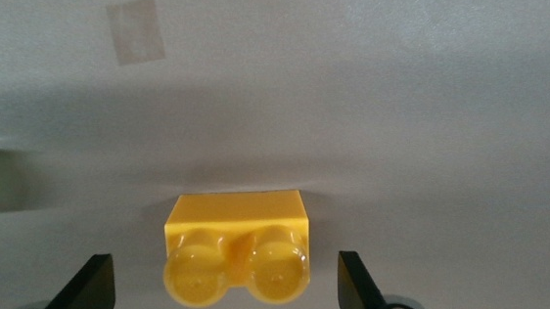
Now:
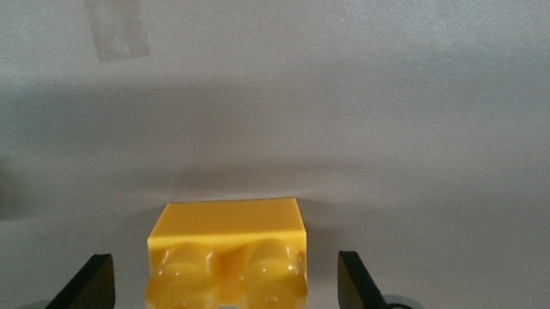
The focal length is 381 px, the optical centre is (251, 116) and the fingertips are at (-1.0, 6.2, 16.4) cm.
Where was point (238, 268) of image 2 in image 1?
[246, 251]
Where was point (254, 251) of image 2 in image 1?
[261, 236]
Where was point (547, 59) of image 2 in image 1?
[531, 62]
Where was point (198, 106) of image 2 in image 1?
[209, 105]
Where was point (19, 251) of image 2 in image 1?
[43, 239]
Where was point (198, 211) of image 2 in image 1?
[209, 201]
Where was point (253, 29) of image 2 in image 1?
[260, 35]
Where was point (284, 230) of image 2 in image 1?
[288, 218]
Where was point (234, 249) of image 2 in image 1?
[242, 234]
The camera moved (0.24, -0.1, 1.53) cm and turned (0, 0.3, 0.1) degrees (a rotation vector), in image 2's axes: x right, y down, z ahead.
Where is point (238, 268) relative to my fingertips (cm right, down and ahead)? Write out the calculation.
Same point in image 1: (246, 251)
Lens distortion: small
With the camera's turn undone = (246, 251) rotated by (0, -0.3, -0.1) degrees = (244, 251)
Parallax in y = 251 − 268 = -17 px
Pixels from centre = 251 − 116 = 135 px
Depth = (focal length × move down − pixels from centre × move ahead) / parallax = (381 × (-0.1) − 135 × 1.53) / (-17) = (-38.1 − 206.55) / (-17) = -244.65 / (-17) = 14.4 cm
Right of the camera = (x − centre x) × depth / focal length = (238 − 251) × 14.4 / 381 = -0.5 cm
Down from the camera = (y − centre y) × depth / focal length = (268 − 116) × 14.4 / 381 = 5.7 cm
Offset = (right, down, depth) − fingertips = (-0.5, 5.7, 14.4) − (-1.0, 6.2, 16.4) = (0.5, -0.5, -2.0) cm
Would closing now pinch that exact spot? yes
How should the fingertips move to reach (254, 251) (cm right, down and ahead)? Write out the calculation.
Same point in image 1: (261, 236)
Lens distortion: small
With the camera's turn undone = (261, 236) rotated by (0, -0.3, -0.1) degrees = (259, 236)
Parallax in y = 236 − 251 = -15 px
Pixels from centre = 236 − 116 = 120 px
Depth = (focal length × move down − pixels from centre × move ahead) / parallax = (381 × (-0.1) − 120 × 1.53) / (-15) = (-38.1 − 183.6) / (-15) = -221.7 / (-15) = 14.8 cm
Right of the camera = (x − centre x) × depth / focal length = (254 − 251) × 14.8 / 381 = 0.1 cm
Down from the camera = (y − centre y) × depth / focal length = (251 − 116) × 14.8 / 381 = 5.2 cm
Offset = (right, down, depth) − fingertips = (0.1, 5.2, 14.8) − (-1.0, 6.2, 16.4) = (1.1, -1.0, -1.6) cm
Would closing now pinch that exact spot? maybe
